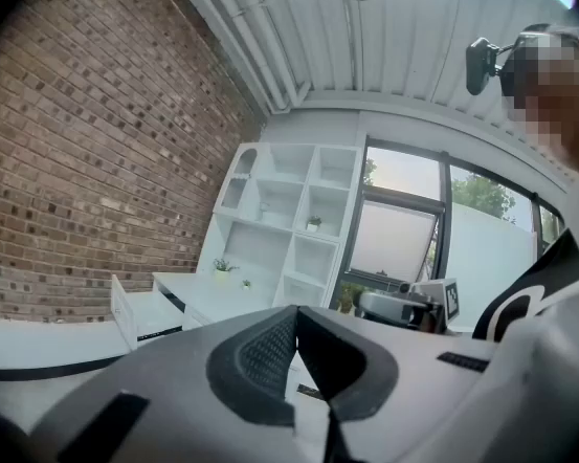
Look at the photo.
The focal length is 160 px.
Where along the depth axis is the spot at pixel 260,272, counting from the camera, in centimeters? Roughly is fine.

126 centimeters

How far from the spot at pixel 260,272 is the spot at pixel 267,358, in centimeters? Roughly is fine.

124 centimeters

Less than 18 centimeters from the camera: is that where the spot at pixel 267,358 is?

yes

